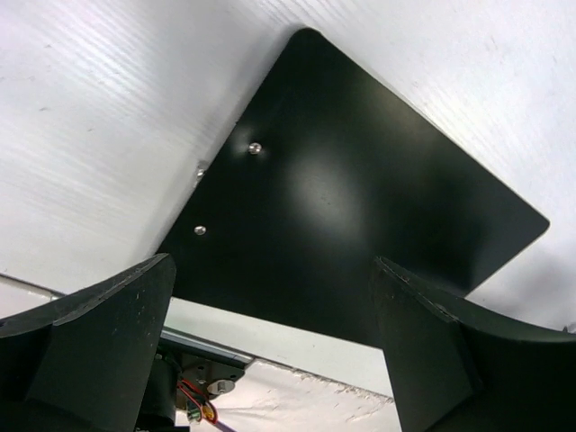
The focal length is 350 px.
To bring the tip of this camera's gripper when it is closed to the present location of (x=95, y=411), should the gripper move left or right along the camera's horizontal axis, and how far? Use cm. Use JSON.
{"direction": "left", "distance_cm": 4.3}

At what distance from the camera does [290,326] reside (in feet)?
1.13

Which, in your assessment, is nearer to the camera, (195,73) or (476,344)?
(476,344)

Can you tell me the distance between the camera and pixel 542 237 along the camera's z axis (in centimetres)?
33.4

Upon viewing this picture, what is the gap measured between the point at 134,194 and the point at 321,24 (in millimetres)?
153

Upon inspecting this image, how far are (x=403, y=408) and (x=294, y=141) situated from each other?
0.530 feet

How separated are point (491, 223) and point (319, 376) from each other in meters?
0.26

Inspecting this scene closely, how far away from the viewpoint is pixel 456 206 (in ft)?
0.94

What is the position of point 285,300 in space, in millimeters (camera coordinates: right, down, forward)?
(2, 70, 316)

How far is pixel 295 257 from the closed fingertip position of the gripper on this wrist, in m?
0.14

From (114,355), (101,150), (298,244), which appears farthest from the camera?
(298,244)

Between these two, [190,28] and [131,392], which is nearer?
[131,392]

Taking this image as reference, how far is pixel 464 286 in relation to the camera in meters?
0.36

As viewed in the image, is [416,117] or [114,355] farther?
[416,117]

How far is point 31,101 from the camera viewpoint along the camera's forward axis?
18.5cm

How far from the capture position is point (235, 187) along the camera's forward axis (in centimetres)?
23.3

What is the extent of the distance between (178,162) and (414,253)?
0.21m

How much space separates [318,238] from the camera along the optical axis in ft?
0.92

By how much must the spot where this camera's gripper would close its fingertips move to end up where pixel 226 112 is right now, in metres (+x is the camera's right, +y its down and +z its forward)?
(-0.029, -0.081, 0.058)

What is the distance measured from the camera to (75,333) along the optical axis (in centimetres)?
8.0

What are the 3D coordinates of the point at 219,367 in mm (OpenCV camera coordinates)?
(-69, 156, 374)

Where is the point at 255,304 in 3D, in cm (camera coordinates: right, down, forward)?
(-2.5, 7.3, 31.1)

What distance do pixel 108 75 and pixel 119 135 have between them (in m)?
0.03

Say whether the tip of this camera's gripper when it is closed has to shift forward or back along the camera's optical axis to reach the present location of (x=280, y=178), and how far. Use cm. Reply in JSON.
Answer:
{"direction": "forward", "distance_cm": 8.9}

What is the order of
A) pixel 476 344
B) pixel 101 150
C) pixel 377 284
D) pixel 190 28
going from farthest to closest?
pixel 101 150 > pixel 190 28 > pixel 377 284 > pixel 476 344

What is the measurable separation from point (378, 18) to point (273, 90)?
69mm

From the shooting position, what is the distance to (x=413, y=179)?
26.1cm
